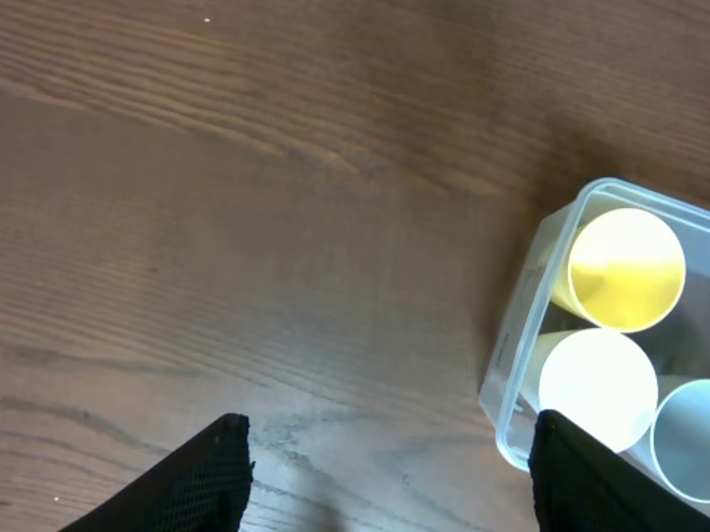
Input: Is the distance from the camera to the spot at 639,303 greater than the distance to the spot at 28,172? (yes/no)
Output: No.
Input: Okay, the spot at 583,410 versus the spot at 82,30: which one's closer to the camera?
Output: spot at 583,410
Input: the camera and the spot at 193,48 less than 20 cm apart? (yes/no)
Output: No.
Input: Tell me the distance between the spot at 82,30 and the spot at 193,48. Answer in centimetres. Digits only.
Output: 8.9
